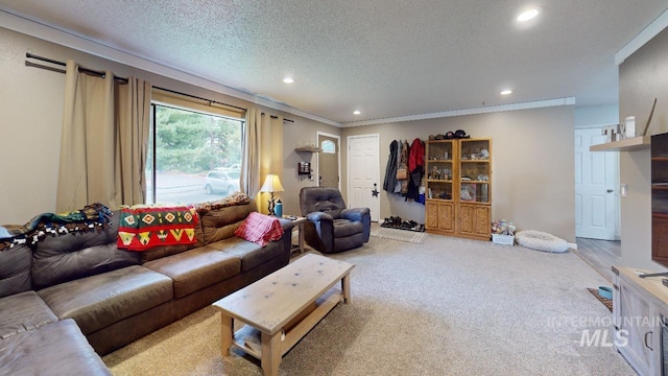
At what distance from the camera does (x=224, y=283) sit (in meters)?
2.33

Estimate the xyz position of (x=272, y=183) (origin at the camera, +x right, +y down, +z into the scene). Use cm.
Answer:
(-93, -7, 373)

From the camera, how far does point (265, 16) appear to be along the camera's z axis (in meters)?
1.88

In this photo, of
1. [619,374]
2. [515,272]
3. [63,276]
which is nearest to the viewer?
[619,374]

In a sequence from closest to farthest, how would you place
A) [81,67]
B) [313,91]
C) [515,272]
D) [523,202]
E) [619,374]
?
[619,374]
[81,67]
[515,272]
[313,91]
[523,202]

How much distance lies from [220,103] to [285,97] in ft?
3.31

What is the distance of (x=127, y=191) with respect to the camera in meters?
2.48

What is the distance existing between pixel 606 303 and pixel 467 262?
1286 millimetres

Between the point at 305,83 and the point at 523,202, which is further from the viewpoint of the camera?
the point at 523,202

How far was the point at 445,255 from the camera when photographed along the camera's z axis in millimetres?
3619

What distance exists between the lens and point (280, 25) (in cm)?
200

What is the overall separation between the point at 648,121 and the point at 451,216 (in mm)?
2859

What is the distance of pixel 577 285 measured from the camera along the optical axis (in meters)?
2.64

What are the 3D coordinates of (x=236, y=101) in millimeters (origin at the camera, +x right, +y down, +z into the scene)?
(-1432, -1264, 3576)

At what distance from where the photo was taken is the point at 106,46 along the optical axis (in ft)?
7.62

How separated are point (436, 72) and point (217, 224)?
3.21 m

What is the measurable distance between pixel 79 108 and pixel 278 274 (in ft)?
7.57

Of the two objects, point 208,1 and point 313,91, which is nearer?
point 208,1

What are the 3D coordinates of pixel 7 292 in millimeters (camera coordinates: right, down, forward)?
(-2143, 689, 1601)

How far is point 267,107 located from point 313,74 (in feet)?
4.59

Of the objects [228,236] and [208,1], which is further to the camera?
[228,236]

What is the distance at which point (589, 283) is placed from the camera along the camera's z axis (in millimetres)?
2684

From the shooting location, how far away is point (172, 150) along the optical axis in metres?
3.05
